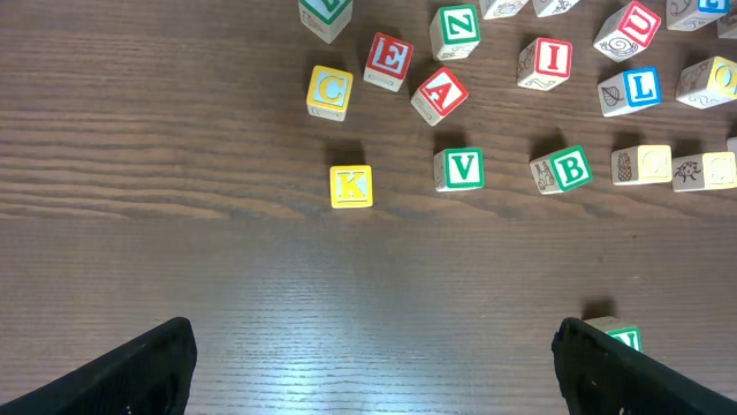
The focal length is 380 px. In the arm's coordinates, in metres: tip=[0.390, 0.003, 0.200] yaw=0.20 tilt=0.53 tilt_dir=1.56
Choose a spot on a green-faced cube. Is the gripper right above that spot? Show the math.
Green-faced cube: at (458, 161)
Going straight down, the gripper lands at: (338, 264)
Offset right in the image ~ 0.089 m
Offset up in the image ~ 0.080 m
Image right, in the arm's axes = (cos(yaw), sin(yaw)) = (cos(0.20), sin(0.20)) = (0.980, 0.199)
Image up, in the arm's axes = (-sin(yaw), cos(yaw)) = (-0.199, 0.980)
Move = offset right * image right + offset up * image up = 0.089 * (0.980, 0.199) + 0.080 * (-0.199, 0.980) = (0.071, 0.096) m
Target = tip + move = (0.390, 0.003) + (0.071, 0.096) = (0.461, 0.099) m
Distance to move = sqrt(0.071**2 + 0.096**2) = 0.119 m
Lined up (within 0.02 m)? 0.119 >= 0.02, so no
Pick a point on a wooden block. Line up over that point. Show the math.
Wooden block: at (331, 84)
Going straight down, the gripper lands at: (338, 264)
Offset right in the image ~ -0.009 m
Offset up in the image ~ 0.133 m
Image right, in the arm's axes = (cos(yaw), sin(yaw)) = (cos(0.20), sin(0.20)) = (0.980, 0.199)
Image up, in the arm's axes = (-sin(yaw), cos(yaw)) = (-0.199, 0.980)
Move = offset right * image right + offset up * image up = -0.009 * (0.980, 0.199) + 0.133 * (-0.199, 0.980) = (-0.035, 0.129) m
Target = tip + move = (0.390, 0.003) + (-0.035, 0.129) = (0.355, 0.132) m
Distance to move = sqrt((-0.035)**2 + 0.129**2) = 0.134 m
Lined up before moving (within 0.02 m)? 0.134 >= 0.02, so no
